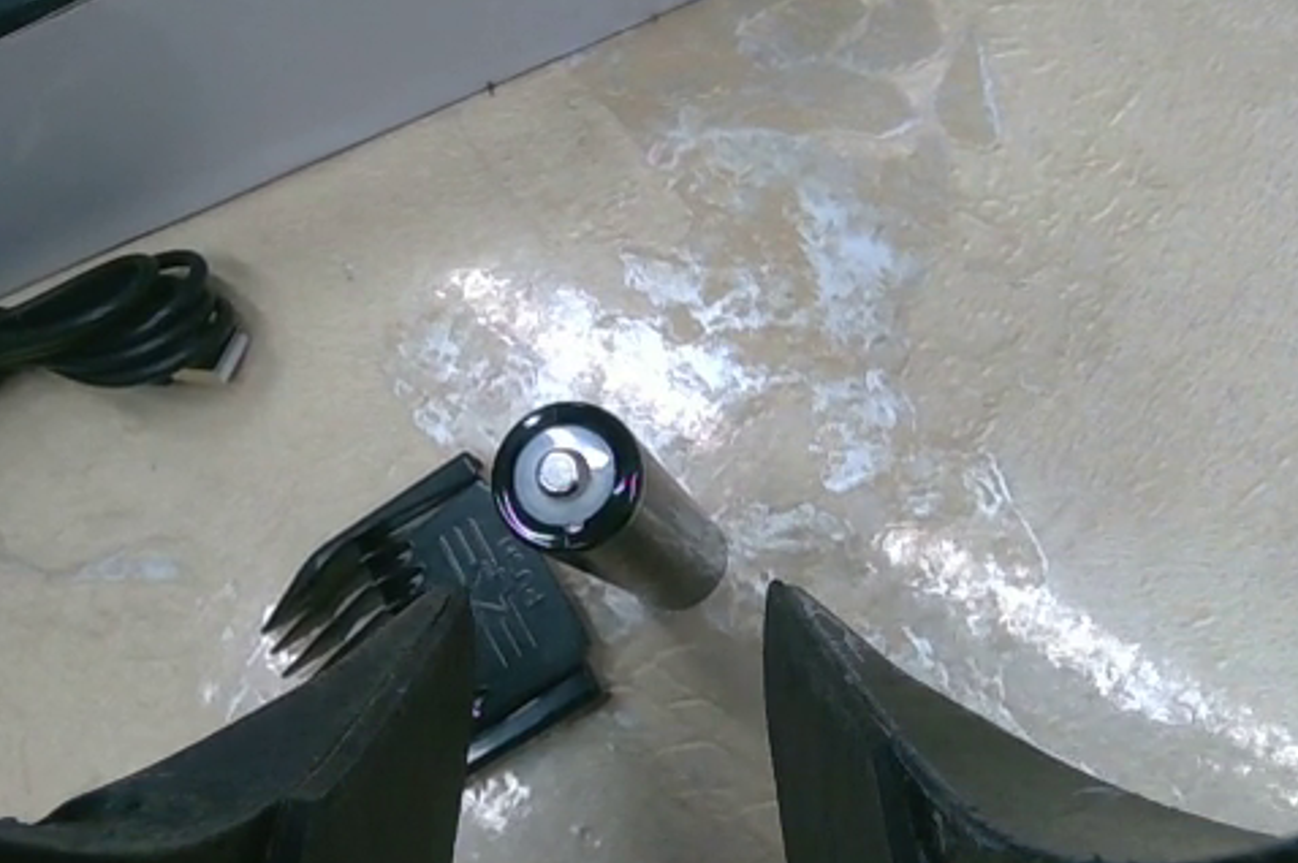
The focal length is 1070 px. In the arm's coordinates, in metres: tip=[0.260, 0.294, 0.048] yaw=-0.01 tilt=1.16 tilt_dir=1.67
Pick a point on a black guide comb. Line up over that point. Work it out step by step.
Black guide comb: at (443, 533)
Spot straight below the gripper: (614, 609)
Gap right in the picture ≈ -0.036 m
Gap up in the picture ≈ 0.018 m
Picture right, in the arm's axes = (cos(yaw), sin(yaw)) = (cos(-0.01), sin(-0.01)) = (1.000, -0.010)
Picture up, in the arm's axes = (-sin(yaw), cos(yaw)) = (0.010, 1.000)
Move = gap right × picture right + gap up × picture up = -0.036 × (1.000, -0.010) + 0.018 × (0.010, 1.000) = (-0.036, 0.018) m
New position = tip + move = (0.260, 0.294) + (-0.036, 0.018) = (0.224, 0.312) m
Distance to move = √((-0.036)² + 0.018²) = 0.040 m
Lined up already (within 0.02 m)? 0.040 ≥ 0.02, so no
